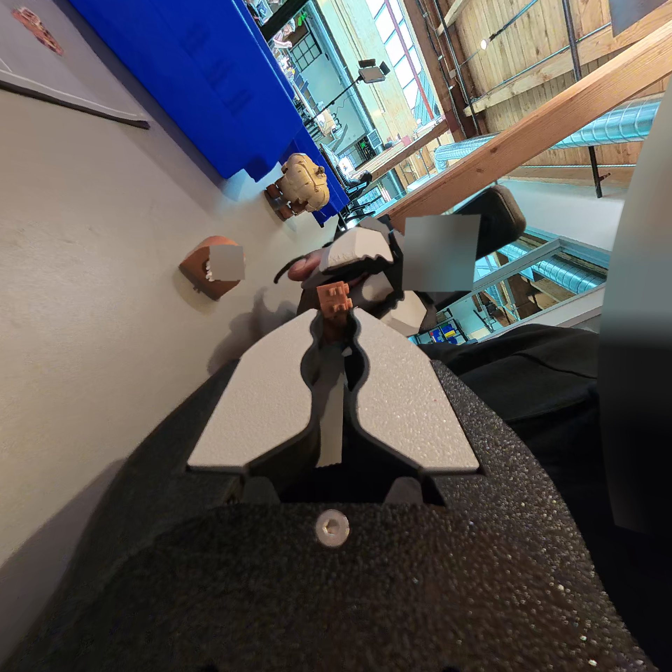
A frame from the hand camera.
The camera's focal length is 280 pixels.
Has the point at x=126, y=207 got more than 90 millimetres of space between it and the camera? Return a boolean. True
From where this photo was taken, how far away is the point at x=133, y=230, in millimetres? 161 millimetres
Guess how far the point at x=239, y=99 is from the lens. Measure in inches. 10.0 inches
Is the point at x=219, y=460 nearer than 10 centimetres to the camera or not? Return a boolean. True
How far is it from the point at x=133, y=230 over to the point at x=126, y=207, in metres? 0.017 metres
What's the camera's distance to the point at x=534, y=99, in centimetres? 352.2 centimetres
